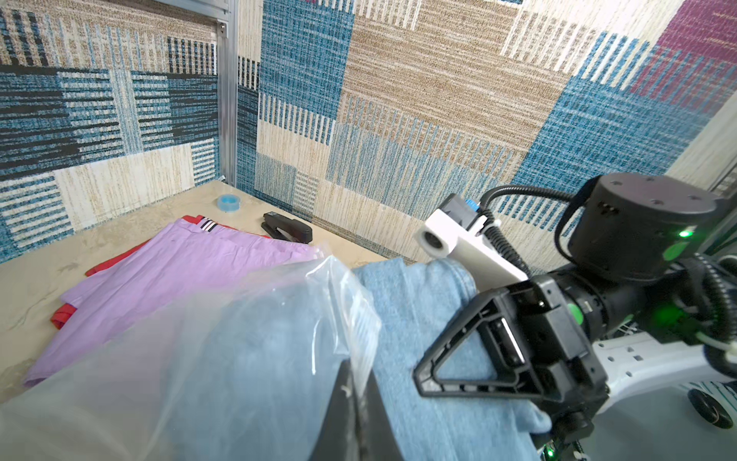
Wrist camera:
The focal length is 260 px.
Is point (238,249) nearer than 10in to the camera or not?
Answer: No.
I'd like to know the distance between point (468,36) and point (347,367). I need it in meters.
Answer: 0.556m.
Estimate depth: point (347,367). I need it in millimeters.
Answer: 86mm.
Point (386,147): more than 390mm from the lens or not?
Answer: Yes.
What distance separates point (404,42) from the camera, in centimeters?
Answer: 50.1cm.
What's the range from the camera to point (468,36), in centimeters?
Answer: 45.9cm.
